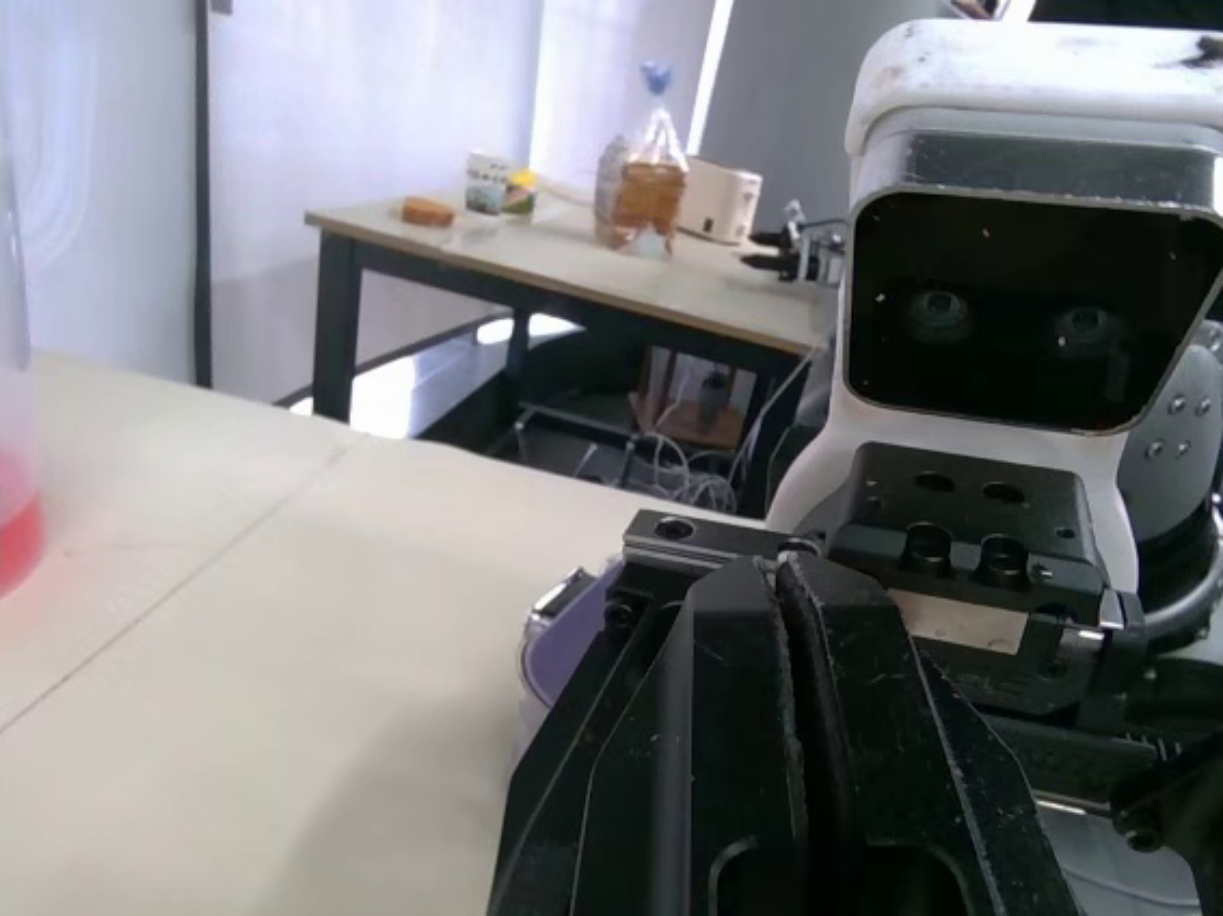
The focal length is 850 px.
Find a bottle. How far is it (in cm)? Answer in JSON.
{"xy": [640, 182], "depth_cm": 124.7}
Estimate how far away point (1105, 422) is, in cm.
11.8
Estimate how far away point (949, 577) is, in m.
0.11
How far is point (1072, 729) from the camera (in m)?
0.12
